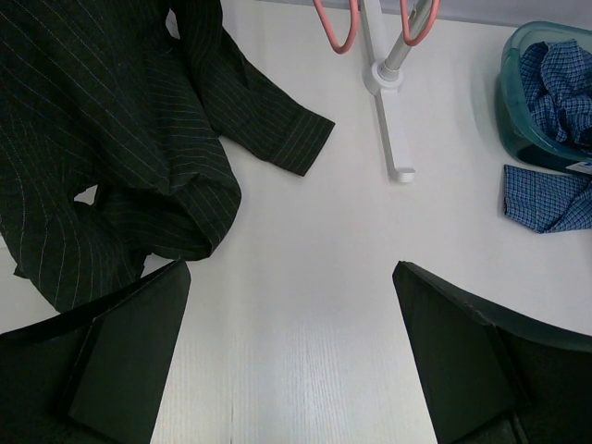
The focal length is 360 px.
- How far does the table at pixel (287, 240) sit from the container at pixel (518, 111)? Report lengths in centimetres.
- 38.7 cm
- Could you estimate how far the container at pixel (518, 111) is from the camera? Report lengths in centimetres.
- 52.1 cm
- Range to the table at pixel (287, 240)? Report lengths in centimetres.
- 48.3 cm
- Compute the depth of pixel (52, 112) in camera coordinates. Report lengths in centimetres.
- 24.0 cm
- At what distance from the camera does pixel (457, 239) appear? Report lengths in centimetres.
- 52.7 cm
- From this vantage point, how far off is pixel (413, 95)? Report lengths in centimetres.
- 59.8 cm
